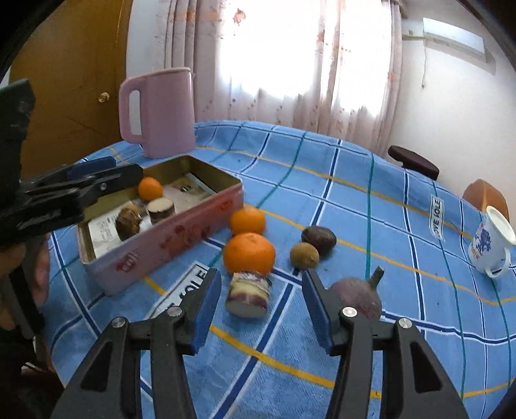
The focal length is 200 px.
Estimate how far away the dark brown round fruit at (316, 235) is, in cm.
21.8
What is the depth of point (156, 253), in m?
0.17
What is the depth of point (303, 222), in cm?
25.3
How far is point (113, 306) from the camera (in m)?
0.14
